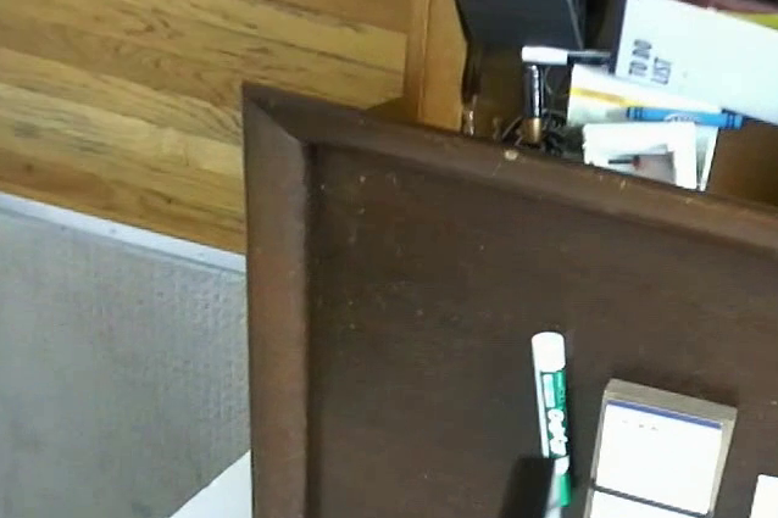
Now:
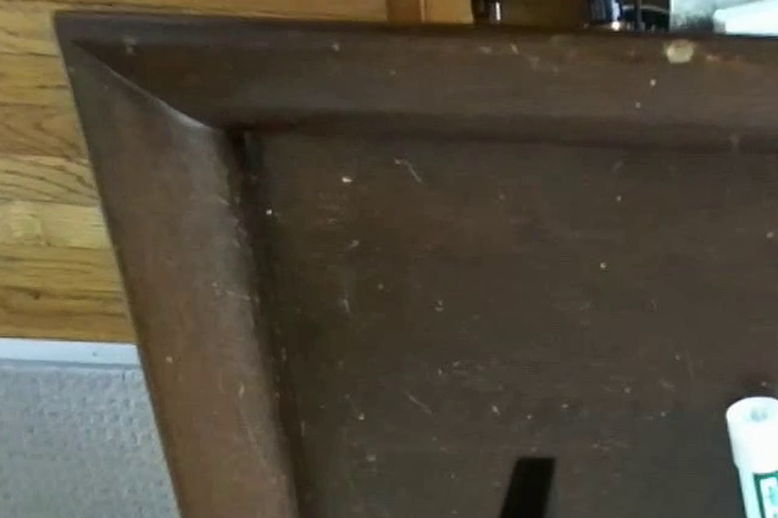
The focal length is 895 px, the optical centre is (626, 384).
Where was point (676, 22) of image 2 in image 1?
[569, 124]
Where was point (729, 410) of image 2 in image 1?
[535, 336]
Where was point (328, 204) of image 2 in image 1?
[353, 189]
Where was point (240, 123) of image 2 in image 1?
[318, 142]
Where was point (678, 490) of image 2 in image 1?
[509, 377]
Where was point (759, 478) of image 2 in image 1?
[543, 374]
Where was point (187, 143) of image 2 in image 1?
[290, 148]
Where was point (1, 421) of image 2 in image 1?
[121, 291]
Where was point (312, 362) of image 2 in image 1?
[331, 268]
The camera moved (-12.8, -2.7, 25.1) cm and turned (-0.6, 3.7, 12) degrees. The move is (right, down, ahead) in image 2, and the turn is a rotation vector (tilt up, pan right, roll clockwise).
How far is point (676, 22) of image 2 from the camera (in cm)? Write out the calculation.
Same point in image 1: (569, 124)
Lens distortion: small
Without the rotation = (569, 124) rotated by (0.6, -3.7, -12) degrees = (456, 136)
Shift in x = 456 − 676 = -220 px
Pixels from centre = 456 − 626 = -170 px
Depth = (focal length × move right − pixels from centre × move ahead) ÷ shift = (895 × (-12.8) − (-170) × 25.1) ÷ (-220) = (-11456 − (-4267)) ÷ (-220) = -7189 ÷ (-220) = 32.7 cm
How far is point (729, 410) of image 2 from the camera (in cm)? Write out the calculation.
Same point in image 1: (535, 336)
Lens distortion: small
Without the rotation = (535, 336) rotated by (0.6, -3.7, -12) degrees = (467, 352)
Shift in x = 467 − 729 = -262 px
Pixels from centre = 467 − 626 = -159 px
Depth = (focal length × move right − pixels from centre × move ahead) ÷ shift = (895 × (-12.8) − (-159) × 25.1) ÷ (-262) = (-11456 − (-3990.9)) ÷ (-262) = -7465.1 ÷ (-262) = 28.5 cm
